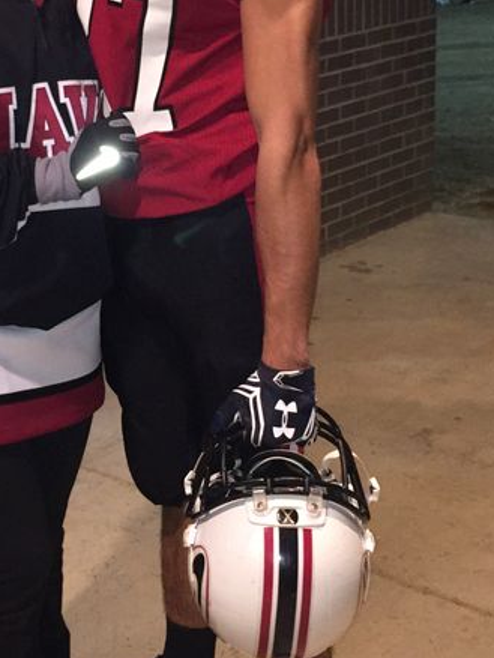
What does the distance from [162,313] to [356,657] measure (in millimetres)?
1166

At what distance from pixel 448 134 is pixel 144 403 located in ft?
21.5

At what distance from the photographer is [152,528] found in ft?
11.5

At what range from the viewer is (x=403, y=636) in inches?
118

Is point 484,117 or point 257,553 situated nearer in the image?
point 257,553

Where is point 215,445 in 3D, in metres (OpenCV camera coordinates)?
(-0.05, 0.18, 2.00)

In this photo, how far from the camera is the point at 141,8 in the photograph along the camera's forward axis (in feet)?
6.39

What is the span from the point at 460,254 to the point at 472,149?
2375mm

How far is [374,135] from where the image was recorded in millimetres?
5996

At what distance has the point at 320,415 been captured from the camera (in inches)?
80.4

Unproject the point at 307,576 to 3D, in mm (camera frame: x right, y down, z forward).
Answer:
(86, 360, 1867)

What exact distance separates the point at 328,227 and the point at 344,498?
3.93 metres

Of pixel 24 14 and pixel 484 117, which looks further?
pixel 484 117

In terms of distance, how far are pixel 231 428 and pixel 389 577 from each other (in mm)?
1395

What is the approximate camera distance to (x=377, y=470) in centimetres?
374

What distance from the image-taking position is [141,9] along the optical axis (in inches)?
76.7

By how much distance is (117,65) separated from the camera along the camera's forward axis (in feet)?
6.62

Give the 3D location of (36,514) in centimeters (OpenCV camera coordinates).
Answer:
(-36, 32, 212)

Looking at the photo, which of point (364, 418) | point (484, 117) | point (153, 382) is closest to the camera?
point (153, 382)

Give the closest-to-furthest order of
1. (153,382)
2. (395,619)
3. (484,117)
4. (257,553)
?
1. (257,553)
2. (153,382)
3. (395,619)
4. (484,117)

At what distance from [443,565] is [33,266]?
172 cm

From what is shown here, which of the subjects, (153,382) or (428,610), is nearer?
(153,382)

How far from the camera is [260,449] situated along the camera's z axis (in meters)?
1.96
